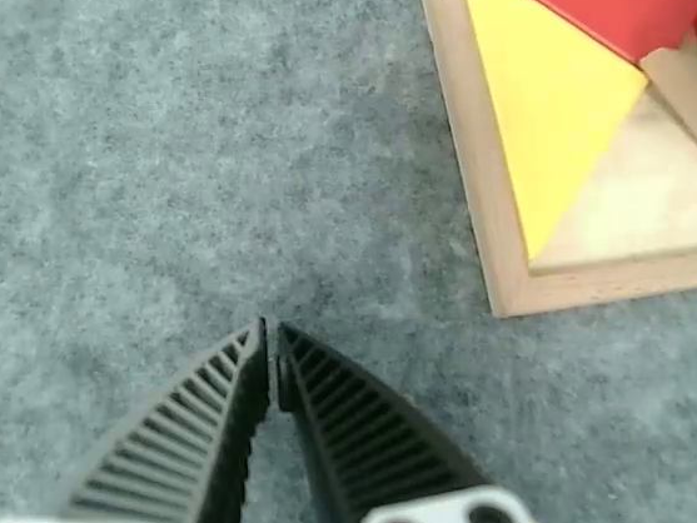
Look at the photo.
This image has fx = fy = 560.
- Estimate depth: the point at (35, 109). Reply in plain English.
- Looks like 15.8 cm.
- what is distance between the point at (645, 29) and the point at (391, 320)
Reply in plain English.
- It comes to 11.5 cm.
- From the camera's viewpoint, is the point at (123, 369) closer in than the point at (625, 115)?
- Yes
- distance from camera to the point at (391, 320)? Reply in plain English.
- The depth is 15.5 cm.
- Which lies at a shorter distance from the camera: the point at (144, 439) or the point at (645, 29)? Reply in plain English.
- That would be the point at (144, 439).
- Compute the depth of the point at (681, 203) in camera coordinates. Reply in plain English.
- About 17.0 cm.
